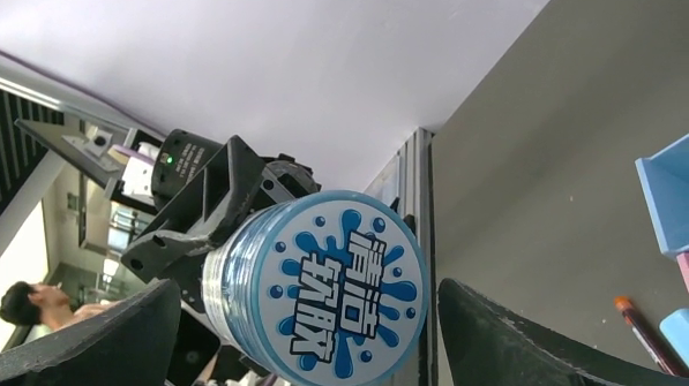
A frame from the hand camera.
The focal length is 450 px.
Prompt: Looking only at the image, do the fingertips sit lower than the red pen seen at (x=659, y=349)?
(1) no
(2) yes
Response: (1) no

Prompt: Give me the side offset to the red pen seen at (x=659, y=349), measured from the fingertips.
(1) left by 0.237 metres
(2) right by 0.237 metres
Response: (2) right by 0.237 metres

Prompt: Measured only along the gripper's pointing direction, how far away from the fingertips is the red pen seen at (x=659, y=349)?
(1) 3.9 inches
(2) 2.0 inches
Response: (2) 2.0 inches

